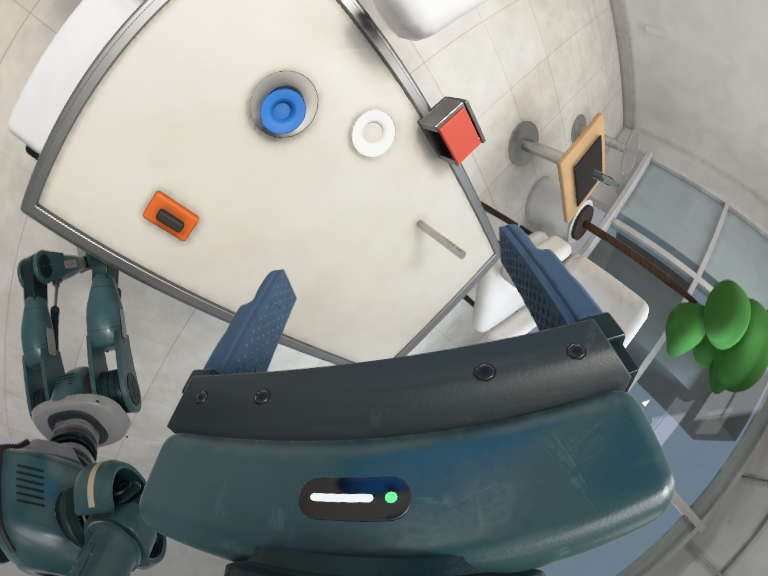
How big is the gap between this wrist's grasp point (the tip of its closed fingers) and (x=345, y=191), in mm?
438

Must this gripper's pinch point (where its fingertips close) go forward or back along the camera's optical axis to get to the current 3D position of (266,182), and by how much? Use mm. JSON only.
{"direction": "forward", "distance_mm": 308}

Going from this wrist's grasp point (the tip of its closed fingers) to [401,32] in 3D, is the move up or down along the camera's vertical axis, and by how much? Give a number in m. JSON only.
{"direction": "up", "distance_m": 0.352}

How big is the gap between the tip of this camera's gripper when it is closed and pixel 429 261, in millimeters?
653

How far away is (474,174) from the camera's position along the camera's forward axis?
1.813 meters

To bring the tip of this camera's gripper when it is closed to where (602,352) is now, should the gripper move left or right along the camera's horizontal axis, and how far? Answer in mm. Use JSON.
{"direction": "right", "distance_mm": 42}

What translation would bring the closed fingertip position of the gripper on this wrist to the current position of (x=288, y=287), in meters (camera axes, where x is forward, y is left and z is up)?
(0.005, 0.054, -0.012)

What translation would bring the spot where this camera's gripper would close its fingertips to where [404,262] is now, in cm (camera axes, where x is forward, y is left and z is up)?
(59.3, -4.7, 5.0)

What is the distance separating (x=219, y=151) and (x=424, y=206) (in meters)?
0.447

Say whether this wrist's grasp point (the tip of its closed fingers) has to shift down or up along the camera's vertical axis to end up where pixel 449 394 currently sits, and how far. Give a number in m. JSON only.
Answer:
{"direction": "down", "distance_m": 0.033}

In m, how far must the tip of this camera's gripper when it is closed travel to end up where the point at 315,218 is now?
0.435

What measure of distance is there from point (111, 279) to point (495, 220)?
2.324 metres

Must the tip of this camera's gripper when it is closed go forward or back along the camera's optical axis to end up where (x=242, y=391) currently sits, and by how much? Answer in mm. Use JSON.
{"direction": "back", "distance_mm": 85}

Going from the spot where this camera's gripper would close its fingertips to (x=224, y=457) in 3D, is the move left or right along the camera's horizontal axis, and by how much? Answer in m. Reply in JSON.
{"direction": "left", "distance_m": 0.037}

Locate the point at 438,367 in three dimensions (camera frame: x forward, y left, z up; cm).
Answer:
(6.2, -1.1, -1.7)

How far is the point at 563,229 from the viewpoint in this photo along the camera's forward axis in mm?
2095

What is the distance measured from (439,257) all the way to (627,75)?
3428mm

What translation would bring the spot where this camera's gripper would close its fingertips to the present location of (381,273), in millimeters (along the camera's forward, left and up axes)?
(574, 10, 22)

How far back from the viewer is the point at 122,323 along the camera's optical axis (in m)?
0.573

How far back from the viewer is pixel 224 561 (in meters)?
2.649
